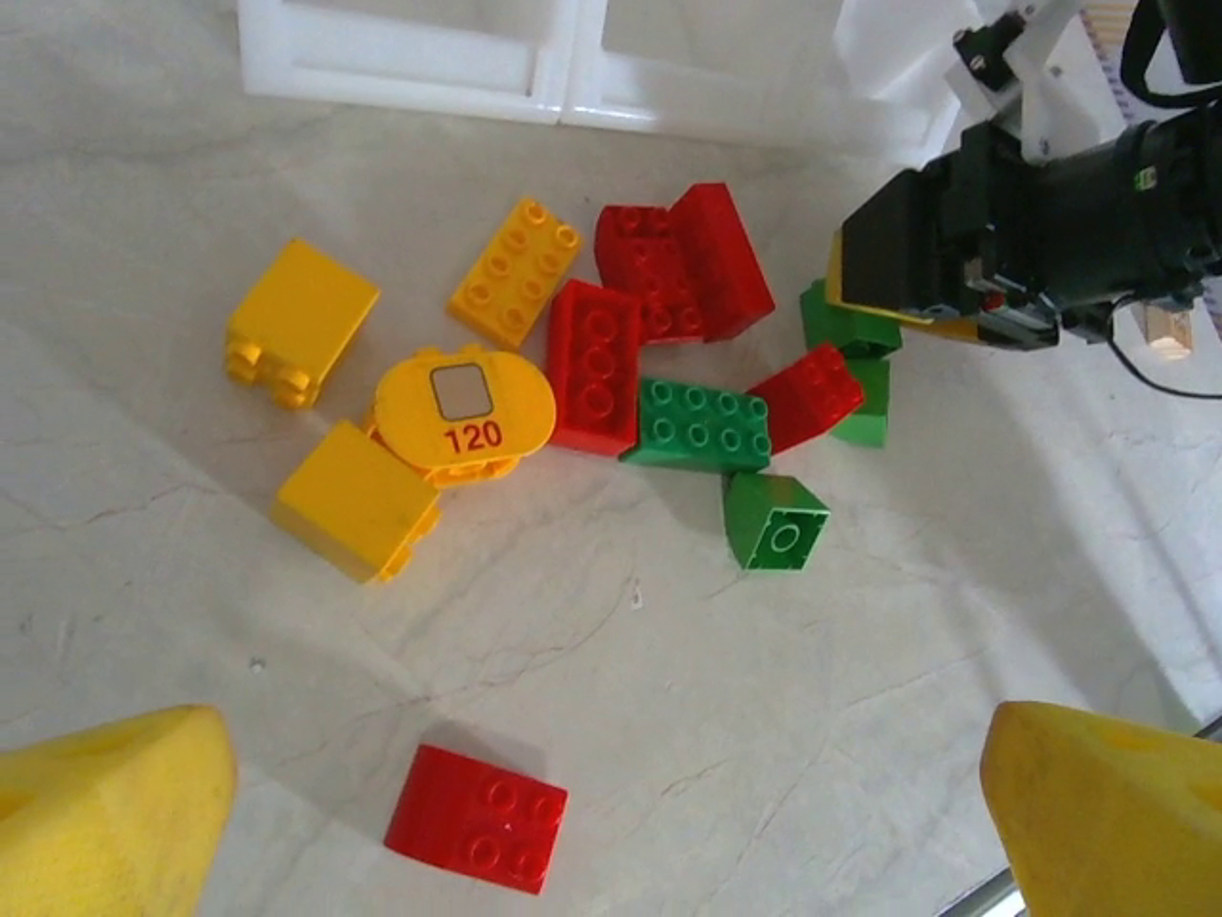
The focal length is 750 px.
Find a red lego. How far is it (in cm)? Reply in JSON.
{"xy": [478, 820], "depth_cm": 22.9}
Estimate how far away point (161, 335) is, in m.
0.242
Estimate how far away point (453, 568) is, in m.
0.264
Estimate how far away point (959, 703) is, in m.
0.356
